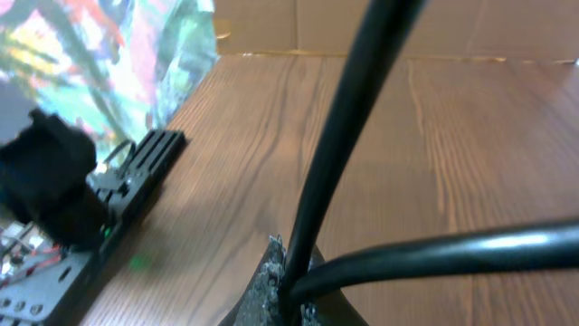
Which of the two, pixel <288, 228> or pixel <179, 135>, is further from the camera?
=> pixel <179, 135>
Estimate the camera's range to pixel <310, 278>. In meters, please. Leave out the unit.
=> 0.068
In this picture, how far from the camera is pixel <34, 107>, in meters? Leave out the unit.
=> 0.246
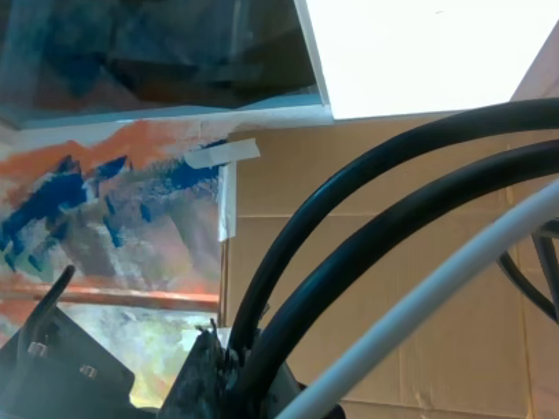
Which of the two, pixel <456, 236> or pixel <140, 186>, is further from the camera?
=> pixel <140, 186>
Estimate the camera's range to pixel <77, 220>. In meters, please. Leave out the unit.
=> 1.170
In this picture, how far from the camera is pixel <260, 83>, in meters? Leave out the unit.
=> 1.126
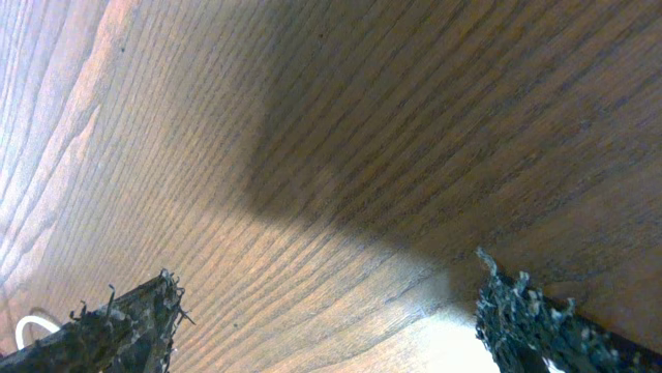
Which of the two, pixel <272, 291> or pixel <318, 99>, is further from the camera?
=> pixel <272, 291>
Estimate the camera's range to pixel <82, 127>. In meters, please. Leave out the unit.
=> 0.182
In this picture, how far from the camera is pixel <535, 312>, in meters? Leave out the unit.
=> 0.080
